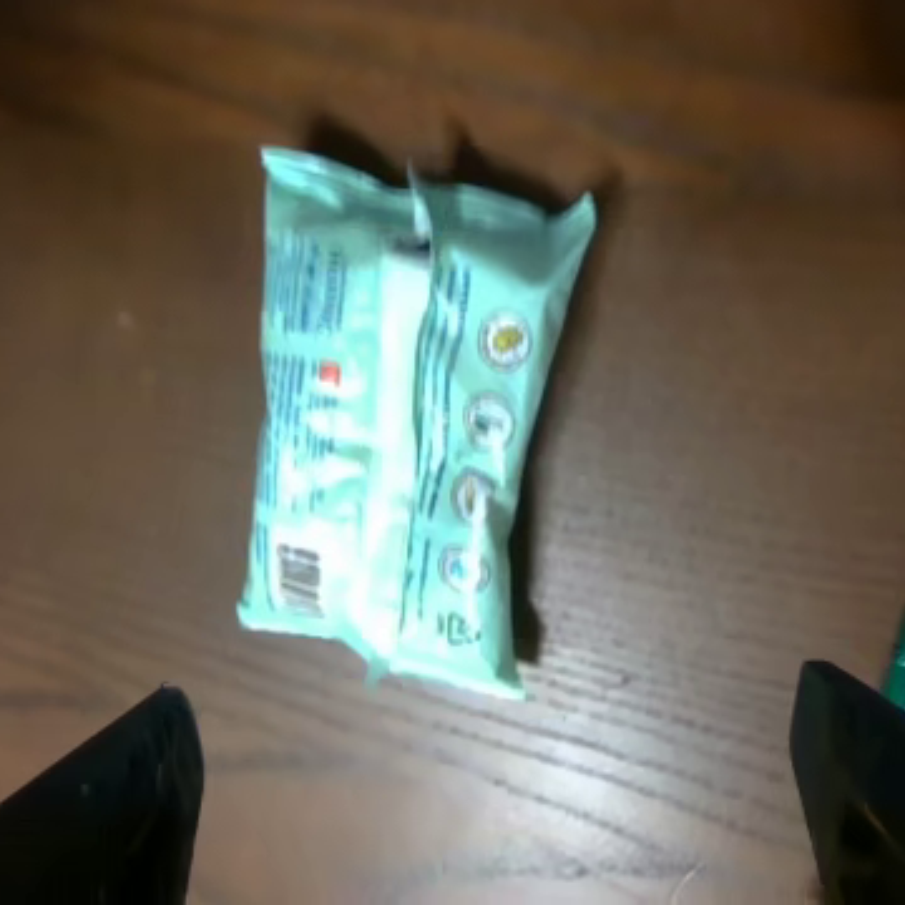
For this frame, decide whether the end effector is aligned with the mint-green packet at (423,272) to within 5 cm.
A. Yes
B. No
A
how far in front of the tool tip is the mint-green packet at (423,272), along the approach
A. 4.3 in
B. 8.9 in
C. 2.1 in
A
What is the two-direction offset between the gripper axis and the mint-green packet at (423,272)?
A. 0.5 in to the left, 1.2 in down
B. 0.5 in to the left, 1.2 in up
B
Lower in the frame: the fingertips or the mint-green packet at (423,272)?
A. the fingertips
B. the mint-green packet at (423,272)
A
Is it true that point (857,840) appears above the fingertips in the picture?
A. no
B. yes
A
